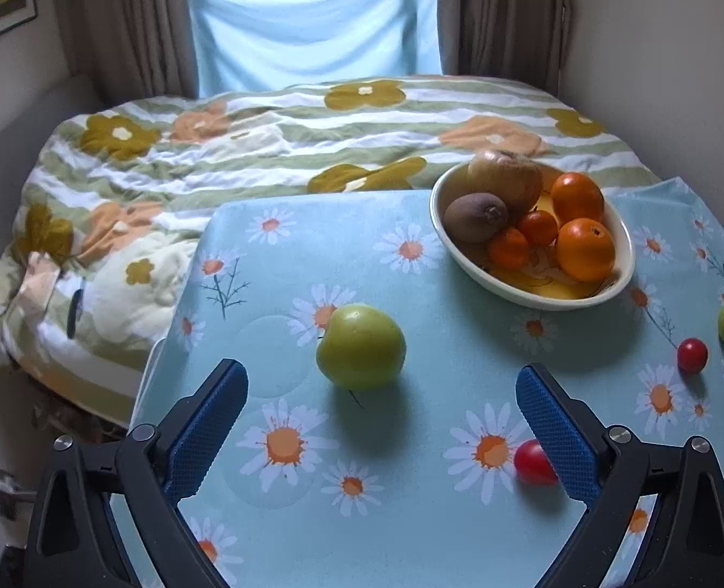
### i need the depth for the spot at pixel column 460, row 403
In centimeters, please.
20.6 centimetres

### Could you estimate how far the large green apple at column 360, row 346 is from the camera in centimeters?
18.9 centimetres

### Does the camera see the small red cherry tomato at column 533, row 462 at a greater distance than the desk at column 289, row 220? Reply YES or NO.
NO

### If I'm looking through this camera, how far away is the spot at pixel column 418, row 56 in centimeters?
124.2 centimetres

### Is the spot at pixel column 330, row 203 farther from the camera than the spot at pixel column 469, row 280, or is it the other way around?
The spot at pixel column 330, row 203

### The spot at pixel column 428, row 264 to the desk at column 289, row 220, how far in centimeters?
15.0 centimetres

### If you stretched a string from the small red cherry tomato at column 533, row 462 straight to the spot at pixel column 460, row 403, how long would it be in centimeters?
6.5 centimetres

